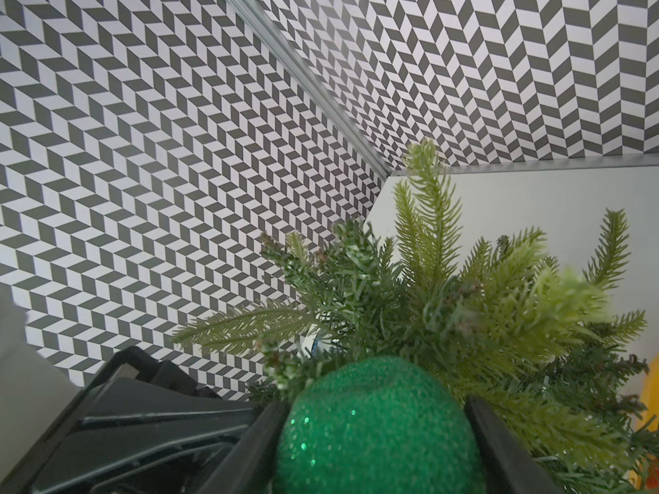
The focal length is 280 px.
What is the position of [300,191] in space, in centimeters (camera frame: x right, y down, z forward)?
(-6.9, -13.3, 74.0)

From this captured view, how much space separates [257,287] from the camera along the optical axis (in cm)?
72.7

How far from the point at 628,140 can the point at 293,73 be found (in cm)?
63.4

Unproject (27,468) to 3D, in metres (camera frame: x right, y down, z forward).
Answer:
(-0.114, 0.078, 0.116)

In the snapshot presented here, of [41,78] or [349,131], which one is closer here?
[41,78]

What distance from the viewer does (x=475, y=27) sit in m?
0.378

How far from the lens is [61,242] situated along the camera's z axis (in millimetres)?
526

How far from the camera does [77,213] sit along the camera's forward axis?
20.80 inches

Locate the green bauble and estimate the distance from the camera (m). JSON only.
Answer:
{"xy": [377, 429], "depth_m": 0.065}

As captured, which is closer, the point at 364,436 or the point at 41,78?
the point at 364,436

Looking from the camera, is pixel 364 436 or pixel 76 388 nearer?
pixel 364 436

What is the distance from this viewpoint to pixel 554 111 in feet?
1.318

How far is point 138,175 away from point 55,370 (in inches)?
20.18

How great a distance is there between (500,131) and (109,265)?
0.758m

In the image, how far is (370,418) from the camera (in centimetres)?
6.6

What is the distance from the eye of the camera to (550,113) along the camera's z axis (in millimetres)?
408

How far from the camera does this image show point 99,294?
0.564 m
